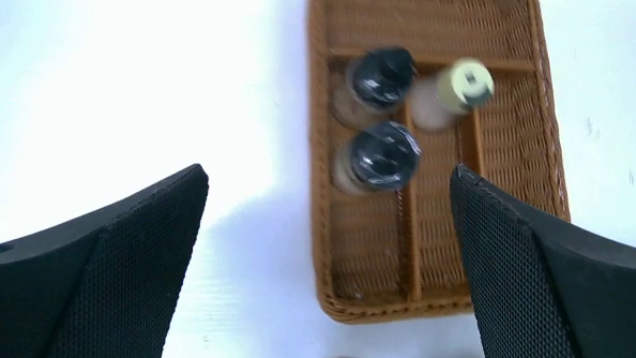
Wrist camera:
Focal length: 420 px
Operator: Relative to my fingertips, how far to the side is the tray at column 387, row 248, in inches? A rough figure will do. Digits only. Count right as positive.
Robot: +2
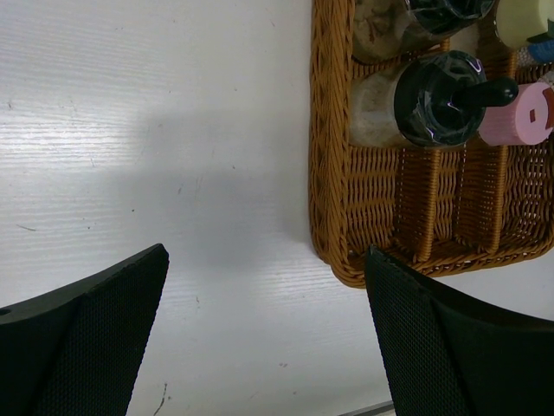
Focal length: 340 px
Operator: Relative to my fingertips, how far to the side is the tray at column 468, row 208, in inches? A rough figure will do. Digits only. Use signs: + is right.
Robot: +8
